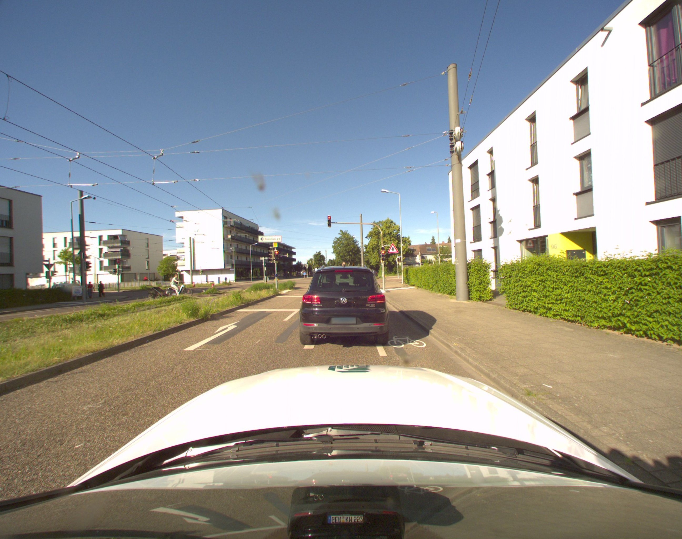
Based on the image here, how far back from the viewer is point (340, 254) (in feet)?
221

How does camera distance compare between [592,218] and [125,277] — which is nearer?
[592,218]

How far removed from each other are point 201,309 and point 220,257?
5366 cm

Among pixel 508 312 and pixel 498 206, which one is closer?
pixel 508 312

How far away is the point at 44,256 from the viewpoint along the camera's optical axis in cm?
2222

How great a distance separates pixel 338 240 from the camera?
69058 millimetres

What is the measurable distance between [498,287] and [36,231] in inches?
1348

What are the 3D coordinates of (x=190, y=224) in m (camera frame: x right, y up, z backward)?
(-34.76, 9.51, -57.15)

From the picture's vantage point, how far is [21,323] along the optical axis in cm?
944

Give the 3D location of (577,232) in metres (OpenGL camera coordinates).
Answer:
(9.40, 1.43, -10.36)

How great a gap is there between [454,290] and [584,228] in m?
5.42

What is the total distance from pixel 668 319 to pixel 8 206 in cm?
3601

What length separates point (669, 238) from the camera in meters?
7.18

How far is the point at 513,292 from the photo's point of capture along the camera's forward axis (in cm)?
804

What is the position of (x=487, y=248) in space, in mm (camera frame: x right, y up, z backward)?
(8663, 1189, -15552)

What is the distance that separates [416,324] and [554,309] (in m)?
3.47

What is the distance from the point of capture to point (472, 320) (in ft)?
22.2

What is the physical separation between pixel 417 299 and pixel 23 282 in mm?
30701

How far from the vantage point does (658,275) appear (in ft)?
14.0

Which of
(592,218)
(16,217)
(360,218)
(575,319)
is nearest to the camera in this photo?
(575,319)

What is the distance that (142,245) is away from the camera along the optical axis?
64.7 m

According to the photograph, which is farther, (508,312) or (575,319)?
(508,312)

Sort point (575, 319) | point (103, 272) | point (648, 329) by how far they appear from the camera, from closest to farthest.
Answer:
point (648, 329) → point (575, 319) → point (103, 272)
